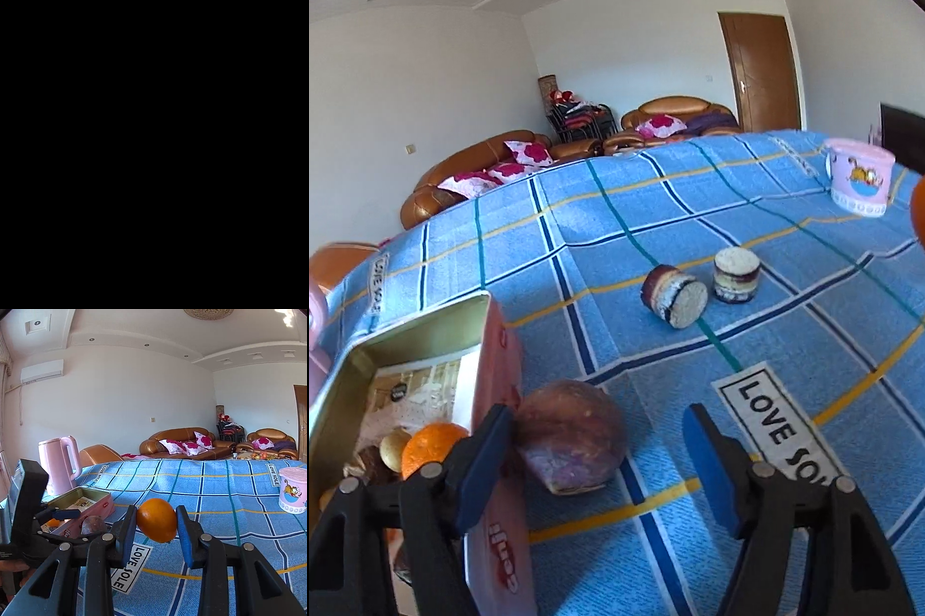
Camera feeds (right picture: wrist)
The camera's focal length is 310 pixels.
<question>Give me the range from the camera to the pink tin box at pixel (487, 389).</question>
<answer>129 millimeters.</answer>
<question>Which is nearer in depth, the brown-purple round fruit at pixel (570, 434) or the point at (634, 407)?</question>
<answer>The brown-purple round fruit at pixel (570, 434).</answer>
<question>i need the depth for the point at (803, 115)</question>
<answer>2890 millimeters.</answer>
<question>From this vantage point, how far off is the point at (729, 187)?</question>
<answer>344 millimeters.</answer>
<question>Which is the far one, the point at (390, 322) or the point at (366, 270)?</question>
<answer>The point at (366, 270).</answer>
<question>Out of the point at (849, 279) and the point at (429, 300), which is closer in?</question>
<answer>The point at (849, 279).</answer>
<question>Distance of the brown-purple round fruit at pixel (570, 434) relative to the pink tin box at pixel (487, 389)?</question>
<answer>50 millimeters.</answer>
